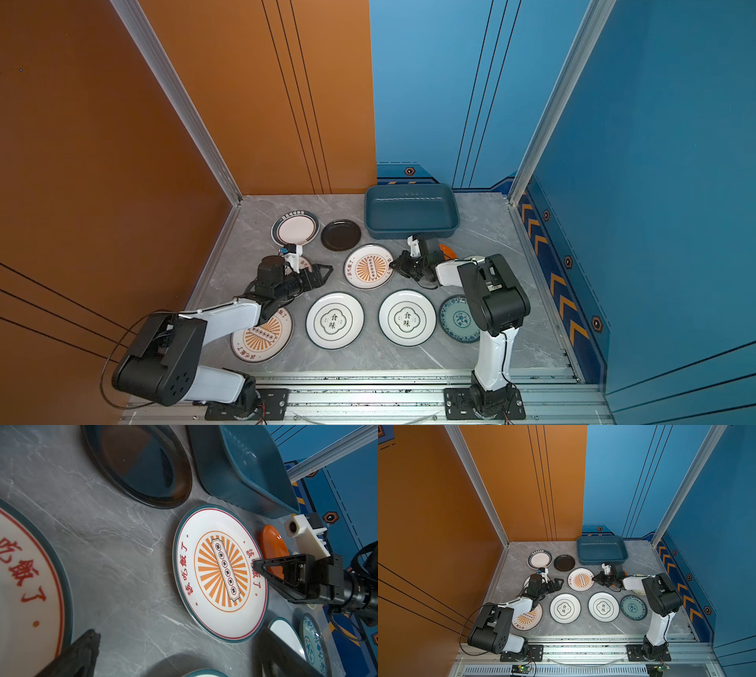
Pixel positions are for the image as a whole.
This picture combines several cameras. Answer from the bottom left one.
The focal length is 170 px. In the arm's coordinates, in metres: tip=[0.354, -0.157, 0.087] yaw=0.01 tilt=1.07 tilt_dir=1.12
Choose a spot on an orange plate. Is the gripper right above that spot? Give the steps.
Orange plate: at (274, 544)
Going straight down, the gripper lands at: (123, 636)
Error right in the picture ≈ 0.360 m
Error up in the picture ≈ 0.181 m
Picture right, in the arm's axes = (cos(yaw), sin(yaw)) = (cos(0.01), sin(0.01)) = (1.000, 0.010)
Picture up, in the arm's axes = (-sin(yaw), cos(yaw)) = (-0.010, 1.000)
Move = error right * picture right + error up * picture up = 0.360 * (1.000, 0.010) + 0.181 * (-0.010, 1.000) = (0.358, 0.185) m
Goal = tip + move = (0.354, -0.157) + (0.358, 0.185) = (0.712, 0.028) m
Length of the move = sqrt(0.358^2 + 0.185^2) = 0.403 m
Lined up (within 0.02 m)? 0.403 >= 0.02, so no
